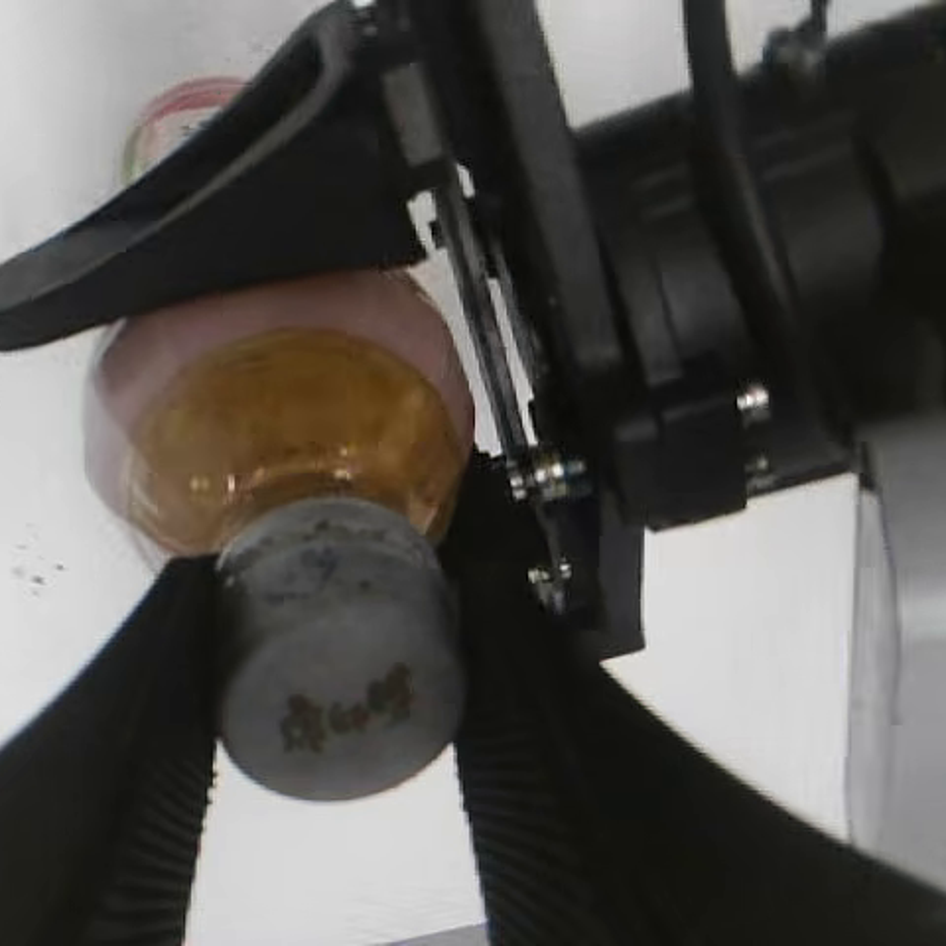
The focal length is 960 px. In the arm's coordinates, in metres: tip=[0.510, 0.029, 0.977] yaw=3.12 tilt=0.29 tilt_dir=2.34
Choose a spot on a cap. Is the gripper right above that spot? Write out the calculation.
Cap: at (343, 680)
Spot straight below the gripper: (342, 638)
Offset right in the image ≈ -0.003 m
Offset up in the image ≈ 0.011 m (measured in the arm's xy plane; from this camera angle, the point appears below the landing spot)
Image right, in the arm's axes = (cos(yaw), sin(yaw)) = (cos(3.12), sin(3.12)) = (-1.000, 0.022)
Image up, in the arm's axes = (-sin(yaw), cos(yaw)) = (-0.022, -1.000)
Move = offset right × image right + offset up × image up = -0.003 × (-1.000, 0.022) + 0.011 × (-0.022, -1.000) = (0.003, -0.011) m
Target = tip + move = (0.510, 0.029) + (0.003, -0.011) = (0.513, 0.018) m
Length of the move = √(0.003² + (-0.011)²) = 0.011 m
Lined up (within 0.02 m)? 0.011 < 0.02, so yes
